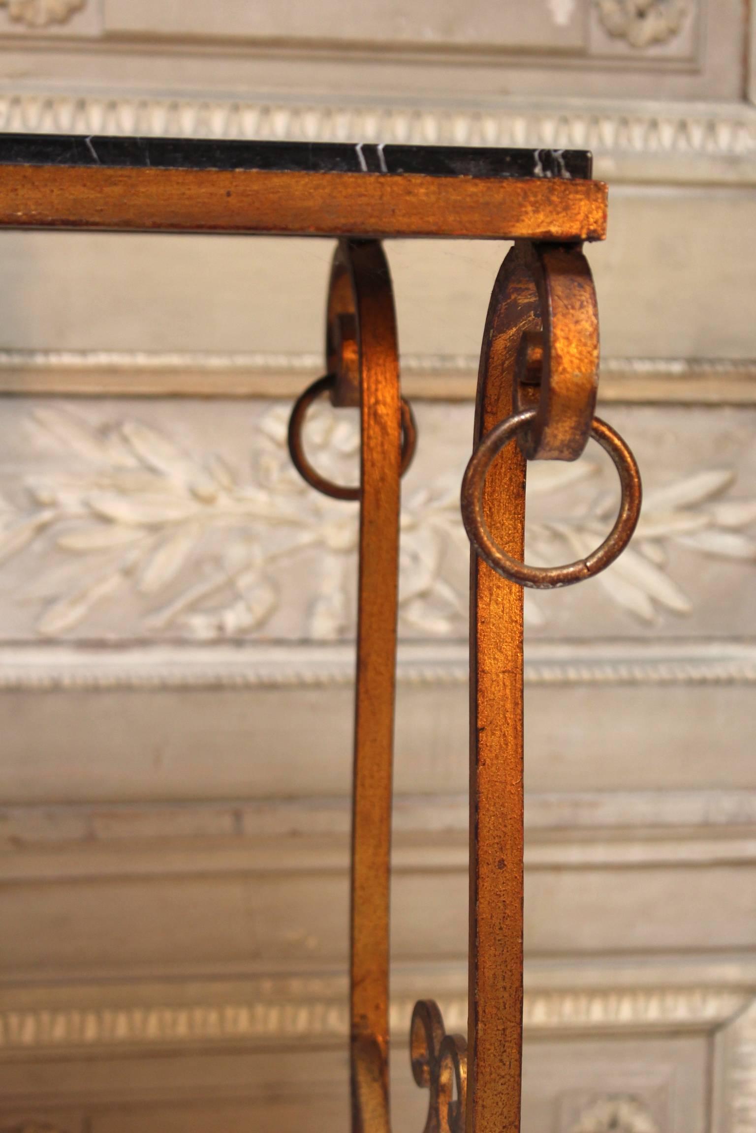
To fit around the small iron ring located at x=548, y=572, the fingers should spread 2.7in.
